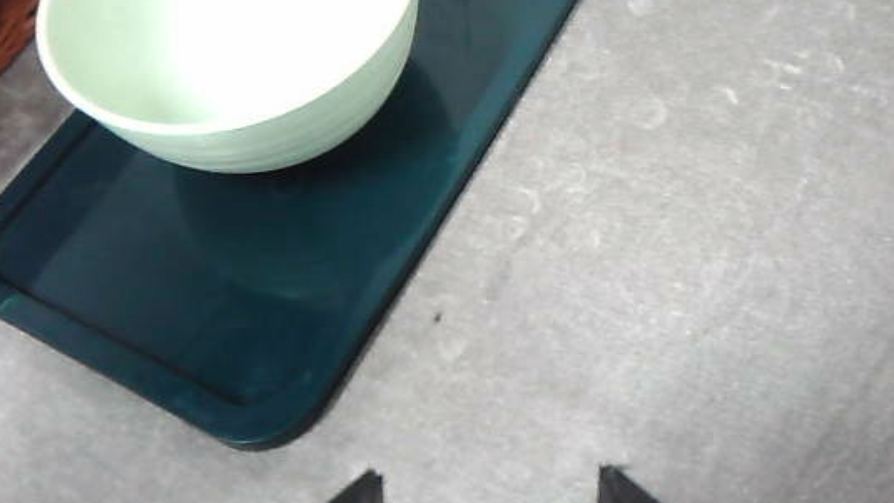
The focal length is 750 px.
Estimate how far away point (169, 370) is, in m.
0.264
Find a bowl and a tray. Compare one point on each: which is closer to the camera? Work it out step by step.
Bowl: at (233, 30), depth ≈ 30.4 cm
Tray: at (271, 289), depth ≈ 27.5 cm
Depths: 27.5 < 30.4
Closer: tray
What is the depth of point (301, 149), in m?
0.254
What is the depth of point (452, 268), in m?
0.277
